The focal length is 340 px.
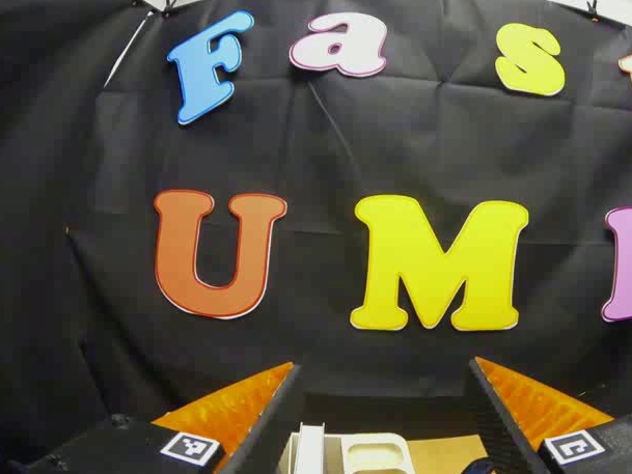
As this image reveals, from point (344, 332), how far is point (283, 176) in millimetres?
370

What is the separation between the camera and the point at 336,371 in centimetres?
61.5

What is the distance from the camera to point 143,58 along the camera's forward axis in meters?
0.746

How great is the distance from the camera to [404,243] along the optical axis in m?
0.592

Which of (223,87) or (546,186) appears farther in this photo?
(223,87)

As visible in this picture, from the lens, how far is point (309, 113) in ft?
2.136

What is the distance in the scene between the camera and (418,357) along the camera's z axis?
0.585 meters

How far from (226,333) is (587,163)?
889 mm

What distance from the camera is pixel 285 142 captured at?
0.661m

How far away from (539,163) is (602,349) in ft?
1.691

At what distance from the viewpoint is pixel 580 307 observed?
19.94 inches

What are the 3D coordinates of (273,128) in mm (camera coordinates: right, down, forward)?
(-100, -260, 668)

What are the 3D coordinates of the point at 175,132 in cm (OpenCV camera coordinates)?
(-35.3, -27.6, 71.2)

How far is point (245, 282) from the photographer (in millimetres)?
658

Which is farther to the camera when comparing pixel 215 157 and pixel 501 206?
pixel 215 157

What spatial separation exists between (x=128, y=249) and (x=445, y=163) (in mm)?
746

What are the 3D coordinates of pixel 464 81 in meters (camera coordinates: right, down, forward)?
(0.306, -0.391, 0.589)

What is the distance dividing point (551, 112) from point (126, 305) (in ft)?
3.670

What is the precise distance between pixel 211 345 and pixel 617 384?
99.6 cm

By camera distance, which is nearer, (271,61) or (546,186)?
(546,186)

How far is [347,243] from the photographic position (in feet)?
2.036
